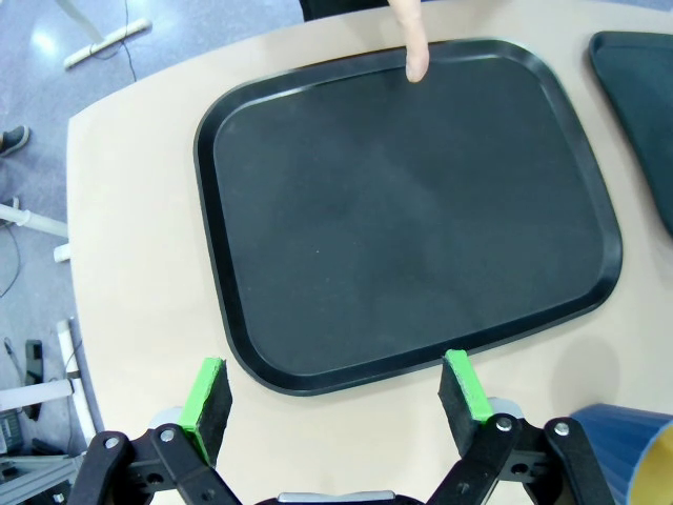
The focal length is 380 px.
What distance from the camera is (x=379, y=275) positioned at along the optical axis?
0.954 ft

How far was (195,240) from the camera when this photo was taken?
30.7cm

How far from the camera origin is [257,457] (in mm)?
280

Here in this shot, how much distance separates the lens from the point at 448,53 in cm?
31.0

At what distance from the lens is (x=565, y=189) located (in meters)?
0.292

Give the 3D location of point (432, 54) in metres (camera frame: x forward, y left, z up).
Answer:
(0.310, -0.090, 0.190)

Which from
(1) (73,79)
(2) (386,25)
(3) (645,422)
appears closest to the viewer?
(3) (645,422)

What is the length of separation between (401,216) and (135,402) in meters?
0.281

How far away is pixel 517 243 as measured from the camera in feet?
0.945

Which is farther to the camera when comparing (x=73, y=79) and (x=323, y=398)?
(x=73, y=79)

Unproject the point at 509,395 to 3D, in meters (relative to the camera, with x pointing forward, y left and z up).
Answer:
(0.275, -0.142, -0.110)

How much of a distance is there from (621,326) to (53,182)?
1.866 meters

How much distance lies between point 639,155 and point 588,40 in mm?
152

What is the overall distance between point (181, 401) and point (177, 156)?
216mm

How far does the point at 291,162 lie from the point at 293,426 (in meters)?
0.214

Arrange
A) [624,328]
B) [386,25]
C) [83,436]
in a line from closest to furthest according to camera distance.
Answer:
[624,328] < [386,25] < [83,436]

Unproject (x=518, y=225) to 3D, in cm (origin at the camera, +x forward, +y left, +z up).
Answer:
(29.0, -15.2, 2.8)

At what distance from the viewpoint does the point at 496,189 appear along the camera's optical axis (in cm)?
29.5

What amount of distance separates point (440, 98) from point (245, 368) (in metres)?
0.279

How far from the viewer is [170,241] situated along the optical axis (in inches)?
12.11

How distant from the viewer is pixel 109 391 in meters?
0.292

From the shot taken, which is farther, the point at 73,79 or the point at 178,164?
the point at 73,79

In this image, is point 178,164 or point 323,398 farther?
point 178,164
